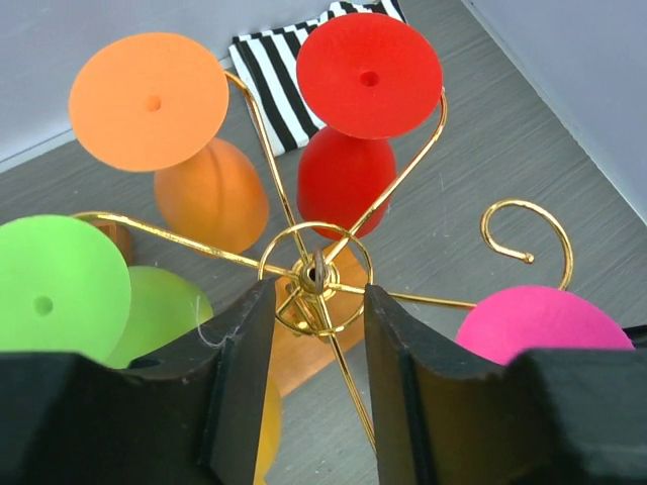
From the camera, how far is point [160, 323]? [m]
Approximately 0.237 m.
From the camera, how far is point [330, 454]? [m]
Approximately 0.465 m.
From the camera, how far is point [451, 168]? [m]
Approximately 0.581 m.
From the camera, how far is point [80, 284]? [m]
Approximately 0.161 m.
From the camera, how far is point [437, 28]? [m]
Approximately 0.644 m.
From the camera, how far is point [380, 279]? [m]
Approximately 0.526 m.
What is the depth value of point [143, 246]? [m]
Looks like 0.504 m.
